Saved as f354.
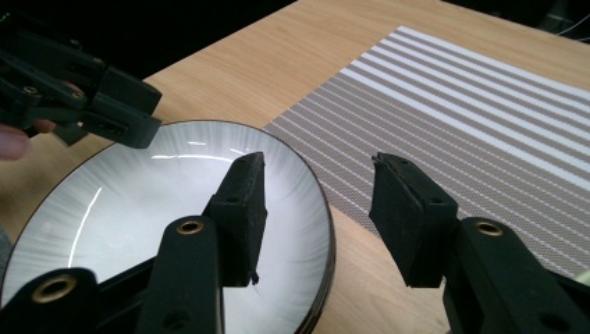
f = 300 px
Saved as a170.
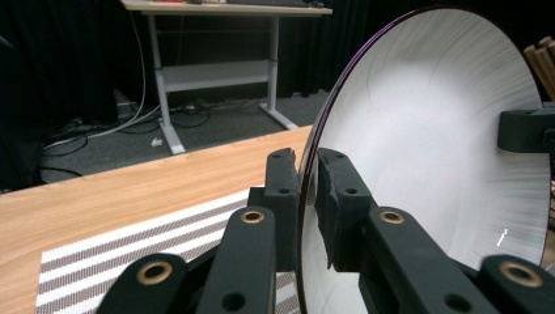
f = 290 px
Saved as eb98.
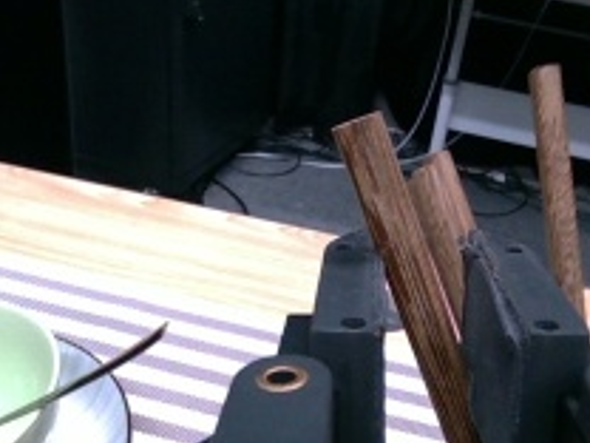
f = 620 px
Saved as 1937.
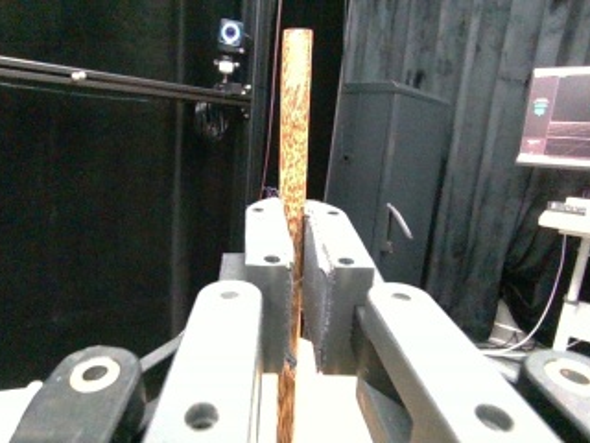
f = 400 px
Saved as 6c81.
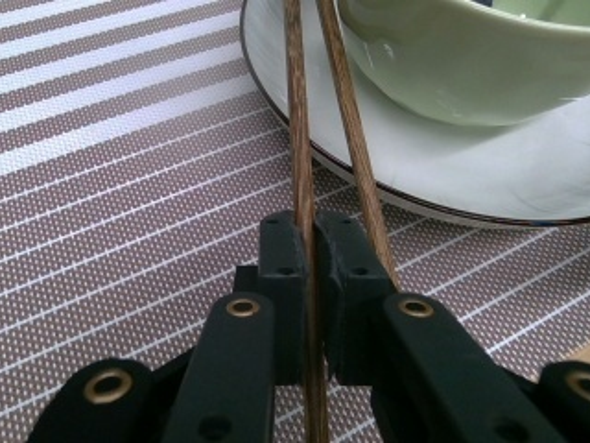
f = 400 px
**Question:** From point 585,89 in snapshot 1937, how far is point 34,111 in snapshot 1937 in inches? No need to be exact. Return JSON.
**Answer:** {"value_in": 69}

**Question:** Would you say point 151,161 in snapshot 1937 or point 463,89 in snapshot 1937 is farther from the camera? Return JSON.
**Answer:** {"value": "point 463,89 in snapshot 1937"}

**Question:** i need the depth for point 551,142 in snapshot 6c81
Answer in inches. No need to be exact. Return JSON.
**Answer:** {"value_in": 7}

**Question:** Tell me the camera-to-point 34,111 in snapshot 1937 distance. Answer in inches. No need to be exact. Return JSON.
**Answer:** {"value_in": 38}

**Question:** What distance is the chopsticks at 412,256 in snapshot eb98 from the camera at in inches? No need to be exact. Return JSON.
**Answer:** {"value_in": 4}

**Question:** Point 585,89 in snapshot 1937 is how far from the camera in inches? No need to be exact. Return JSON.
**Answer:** {"value_in": 59}

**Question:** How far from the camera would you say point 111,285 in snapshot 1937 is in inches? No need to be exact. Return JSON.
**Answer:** {"value_in": 49}

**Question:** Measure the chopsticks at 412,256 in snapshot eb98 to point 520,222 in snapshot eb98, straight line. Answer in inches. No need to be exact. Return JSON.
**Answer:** {"value_in": 74}

